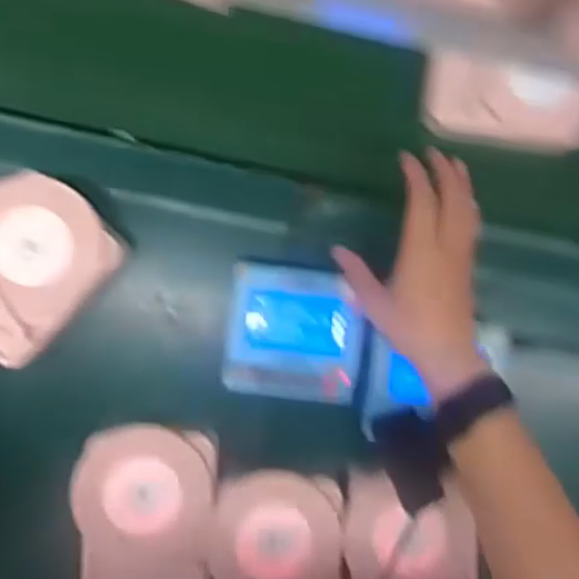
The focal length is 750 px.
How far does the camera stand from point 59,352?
0.672m

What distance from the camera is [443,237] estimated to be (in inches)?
20.52

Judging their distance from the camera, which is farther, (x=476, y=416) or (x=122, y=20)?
(x=122, y=20)

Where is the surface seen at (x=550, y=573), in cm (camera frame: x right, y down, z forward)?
(15.6, 16.9, 45.0)

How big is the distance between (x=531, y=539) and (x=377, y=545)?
14.9 cm

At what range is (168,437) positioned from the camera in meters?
0.582

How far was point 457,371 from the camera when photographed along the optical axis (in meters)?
0.498

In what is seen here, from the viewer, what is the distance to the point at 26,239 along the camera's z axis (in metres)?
0.567

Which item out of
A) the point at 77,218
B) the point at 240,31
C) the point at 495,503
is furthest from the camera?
the point at 240,31

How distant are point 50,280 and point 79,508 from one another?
172 millimetres

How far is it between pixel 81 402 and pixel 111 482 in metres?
0.120

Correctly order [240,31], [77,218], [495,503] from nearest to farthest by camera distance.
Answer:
[495,503] → [77,218] → [240,31]

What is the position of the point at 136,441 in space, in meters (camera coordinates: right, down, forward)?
(-0.115, 0.114, 0.581)

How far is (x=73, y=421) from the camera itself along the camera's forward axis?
678 millimetres

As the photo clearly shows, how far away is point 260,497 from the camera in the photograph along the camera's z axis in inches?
22.91

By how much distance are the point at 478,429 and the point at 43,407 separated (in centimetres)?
38.6

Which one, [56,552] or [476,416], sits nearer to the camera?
[476,416]

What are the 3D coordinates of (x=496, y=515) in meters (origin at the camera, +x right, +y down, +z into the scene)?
(0.130, 0.141, 0.473)

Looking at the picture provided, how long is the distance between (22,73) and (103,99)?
0.221 ft

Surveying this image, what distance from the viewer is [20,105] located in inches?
25.11

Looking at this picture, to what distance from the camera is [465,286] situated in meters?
0.527

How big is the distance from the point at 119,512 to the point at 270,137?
323mm

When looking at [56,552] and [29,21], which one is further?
[56,552]
